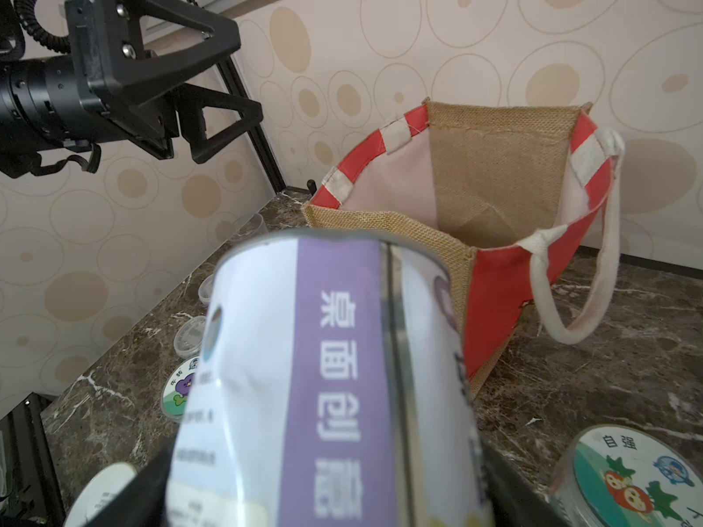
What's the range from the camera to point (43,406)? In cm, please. 54.4 cm or so.
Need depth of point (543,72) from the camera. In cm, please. 40.4 cm.
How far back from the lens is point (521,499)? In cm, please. Depth: 7.2 cm.
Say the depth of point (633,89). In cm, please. Roughly 37.1 cm.
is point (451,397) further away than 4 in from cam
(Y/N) N.
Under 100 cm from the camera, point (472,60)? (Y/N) Y.
